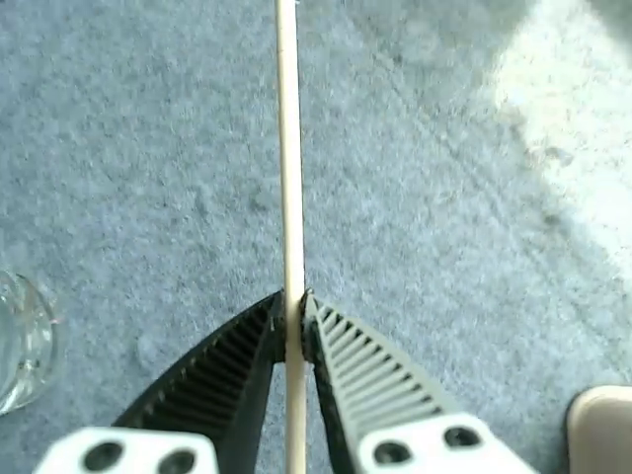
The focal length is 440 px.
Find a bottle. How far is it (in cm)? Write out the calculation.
Position in the image: (32, 351)
Edge pixels: (31, 282), (31, 401)
Apparent span = 401 − 282 = 119 px
Real span ≈ 5.4 cm
Distance from the camera = focal length × real span / apparent span = 440 × 5.4 / 119 = 20.0 cm
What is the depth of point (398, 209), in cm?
21.7
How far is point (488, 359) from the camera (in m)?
0.204
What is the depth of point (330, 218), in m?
0.218
